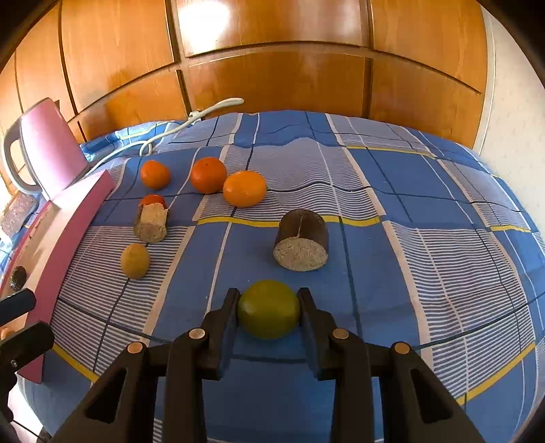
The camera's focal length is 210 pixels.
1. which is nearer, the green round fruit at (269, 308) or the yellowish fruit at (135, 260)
green round fruit
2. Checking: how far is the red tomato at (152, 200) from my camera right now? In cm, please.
17.9
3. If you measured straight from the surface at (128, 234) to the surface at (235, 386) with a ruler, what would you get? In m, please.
0.176
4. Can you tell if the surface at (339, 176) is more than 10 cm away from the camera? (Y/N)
Y.
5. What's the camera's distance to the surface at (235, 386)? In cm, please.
9.0
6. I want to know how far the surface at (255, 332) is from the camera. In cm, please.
9.9
